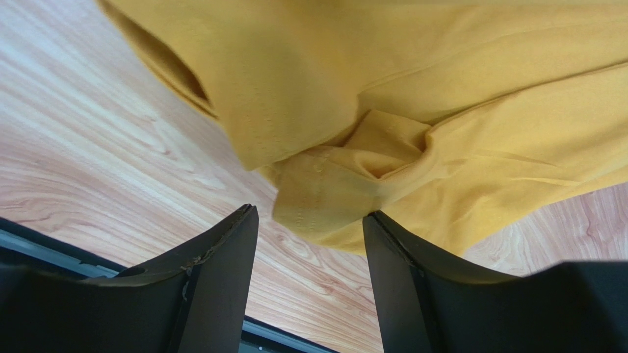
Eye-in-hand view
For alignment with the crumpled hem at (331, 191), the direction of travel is right.
